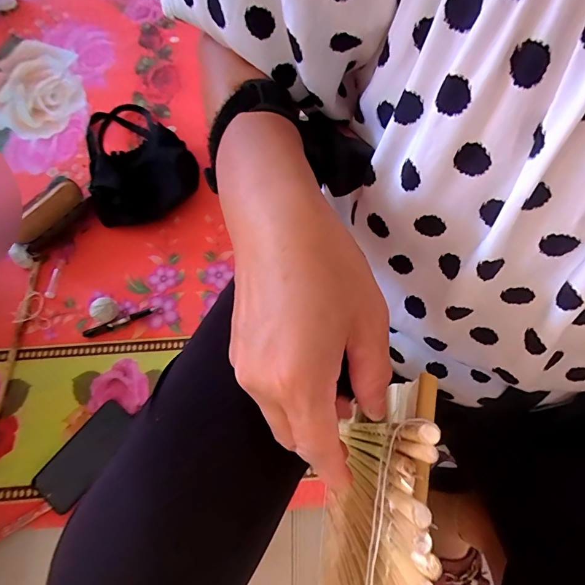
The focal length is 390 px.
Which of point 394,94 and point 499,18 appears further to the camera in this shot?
point 394,94

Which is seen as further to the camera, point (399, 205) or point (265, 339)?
point (399, 205)

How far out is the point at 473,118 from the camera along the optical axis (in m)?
0.167

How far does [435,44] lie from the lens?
0.546 ft

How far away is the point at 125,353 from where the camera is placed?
0.673m

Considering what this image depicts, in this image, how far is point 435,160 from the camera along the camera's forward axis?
0.185m

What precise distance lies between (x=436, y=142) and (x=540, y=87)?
42 mm

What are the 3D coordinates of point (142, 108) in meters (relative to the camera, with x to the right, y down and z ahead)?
(-0.322, -0.395, 0.834)

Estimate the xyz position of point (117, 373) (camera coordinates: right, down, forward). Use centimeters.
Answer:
(-30.2, 14.1, 65.9)

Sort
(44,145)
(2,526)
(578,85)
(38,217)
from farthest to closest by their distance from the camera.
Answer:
1. (44,145)
2. (38,217)
3. (2,526)
4. (578,85)

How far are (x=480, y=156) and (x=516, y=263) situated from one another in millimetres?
61

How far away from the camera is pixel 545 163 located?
15.6 centimetres

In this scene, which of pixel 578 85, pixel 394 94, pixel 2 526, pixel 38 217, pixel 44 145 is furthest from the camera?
pixel 44 145

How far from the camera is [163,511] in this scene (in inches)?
8.05

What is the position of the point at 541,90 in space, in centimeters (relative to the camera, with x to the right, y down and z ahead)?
(9.5, -7.7, 15.0)

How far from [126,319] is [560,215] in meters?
0.663

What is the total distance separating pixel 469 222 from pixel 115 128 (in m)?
0.816

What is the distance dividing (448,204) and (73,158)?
83.2cm

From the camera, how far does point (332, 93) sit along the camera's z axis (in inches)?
9.04

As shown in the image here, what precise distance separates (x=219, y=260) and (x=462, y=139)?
0.603m

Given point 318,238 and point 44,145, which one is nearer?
point 318,238

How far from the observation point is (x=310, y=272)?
16.3 cm

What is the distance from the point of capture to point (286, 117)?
0.724 ft
